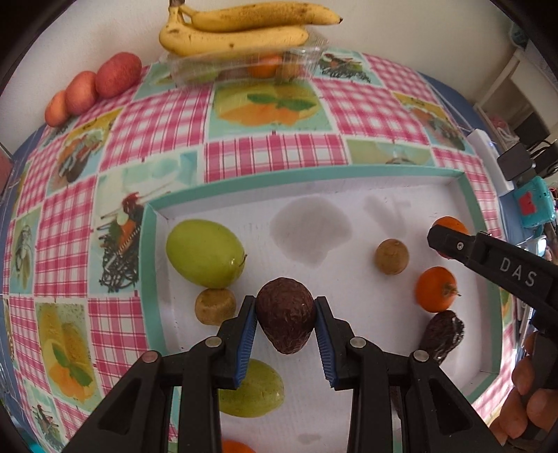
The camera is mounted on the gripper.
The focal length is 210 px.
<question>What depth would a depth sensor at the camera report for the dark avocado at (285, 315)? Round it. Reply in plain English.</question>
<answer>Looks like 10 centimeters.</answer>
<question>What width must the gripper clear to close on the dark avocado at (285, 315)? Round it. Reply in plain English.</question>
<answer>I'd put it at 3 centimeters.</answer>
<question>Depth to the white tray at (348, 194), please. Round it. Reply in plain English.</question>
<answer>Close to 17 centimeters.</answer>
